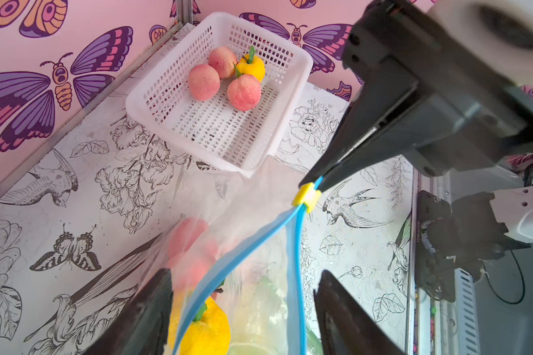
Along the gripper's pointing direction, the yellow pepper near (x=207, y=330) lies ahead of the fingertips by 1.8 in.
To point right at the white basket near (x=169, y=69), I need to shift 5.9 in to the left and 0.8 in up.
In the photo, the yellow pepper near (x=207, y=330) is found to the left of the gripper.
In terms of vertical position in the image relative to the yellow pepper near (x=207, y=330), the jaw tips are further up.
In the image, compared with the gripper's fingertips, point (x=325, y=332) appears lower.
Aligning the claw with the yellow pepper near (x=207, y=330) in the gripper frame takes 1.2 in to the left and 4.8 in down.
